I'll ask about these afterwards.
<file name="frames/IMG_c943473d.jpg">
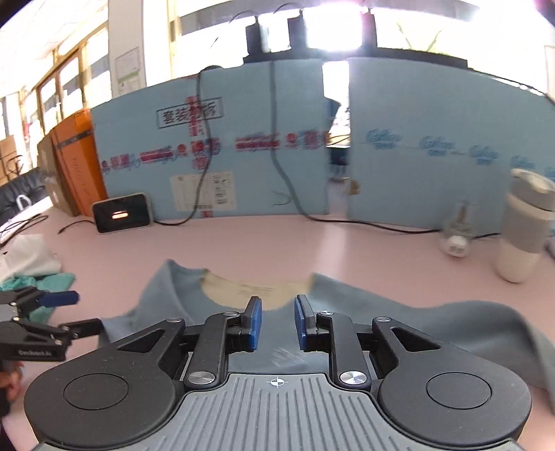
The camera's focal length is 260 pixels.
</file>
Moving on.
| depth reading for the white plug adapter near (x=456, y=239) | 310 mm |
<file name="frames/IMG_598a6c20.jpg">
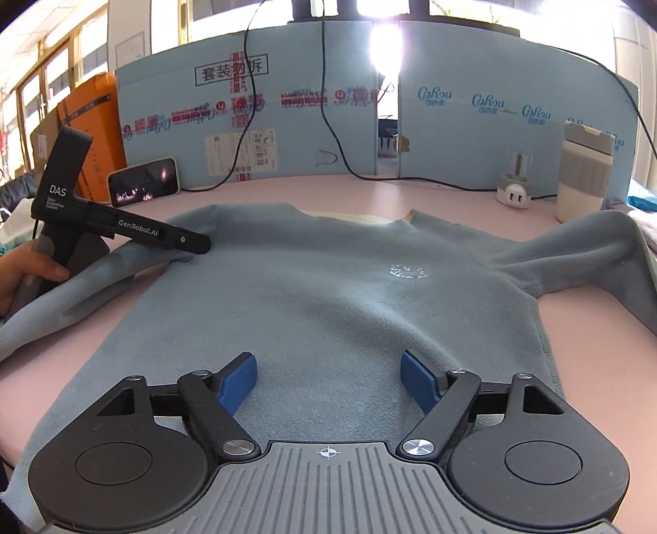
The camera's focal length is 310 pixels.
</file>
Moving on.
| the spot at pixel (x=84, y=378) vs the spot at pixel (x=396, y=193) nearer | the spot at pixel (x=84, y=378) |
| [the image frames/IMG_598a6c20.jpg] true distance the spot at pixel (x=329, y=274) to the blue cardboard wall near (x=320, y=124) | 335 mm |
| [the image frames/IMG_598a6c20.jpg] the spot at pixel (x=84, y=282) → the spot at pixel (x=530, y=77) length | 627 mm |
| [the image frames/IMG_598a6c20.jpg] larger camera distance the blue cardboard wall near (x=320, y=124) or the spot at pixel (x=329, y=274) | the blue cardboard wall near (x=320, y=124) |
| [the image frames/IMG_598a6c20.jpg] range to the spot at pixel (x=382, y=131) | 477 mm |
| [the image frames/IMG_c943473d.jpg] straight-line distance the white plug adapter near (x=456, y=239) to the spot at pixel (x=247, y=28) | 512 mm |
